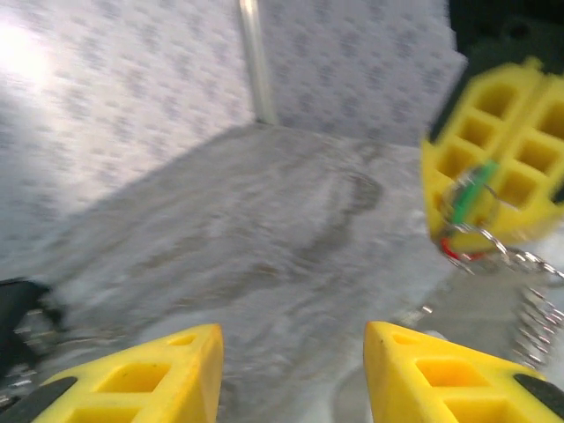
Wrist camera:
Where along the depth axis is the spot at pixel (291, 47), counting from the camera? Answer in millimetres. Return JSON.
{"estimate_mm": 780}

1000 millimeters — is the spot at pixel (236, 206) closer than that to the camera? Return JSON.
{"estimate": true}

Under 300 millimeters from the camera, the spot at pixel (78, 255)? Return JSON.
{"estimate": false}

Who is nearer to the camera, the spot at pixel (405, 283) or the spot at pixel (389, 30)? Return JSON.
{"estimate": "spot at pixel (405, 283)"}

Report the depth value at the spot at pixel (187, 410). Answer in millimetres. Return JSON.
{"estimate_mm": 66}

